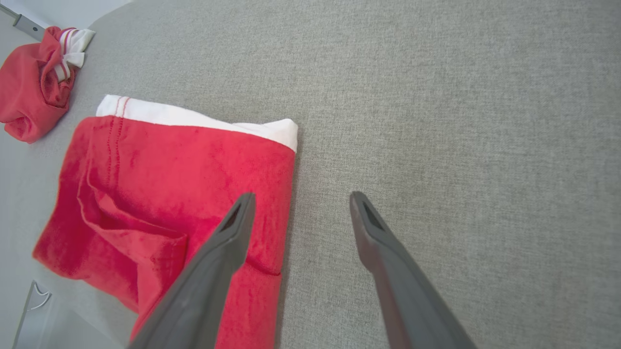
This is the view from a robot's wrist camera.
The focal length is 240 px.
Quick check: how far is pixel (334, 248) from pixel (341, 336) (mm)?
47 millimeters
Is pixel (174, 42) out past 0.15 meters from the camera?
Yes
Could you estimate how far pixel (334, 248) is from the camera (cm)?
13.8 centimeters
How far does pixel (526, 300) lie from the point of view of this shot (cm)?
10.3 centimeters
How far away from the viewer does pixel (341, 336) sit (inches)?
5.0 inches
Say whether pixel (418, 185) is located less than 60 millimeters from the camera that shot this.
No
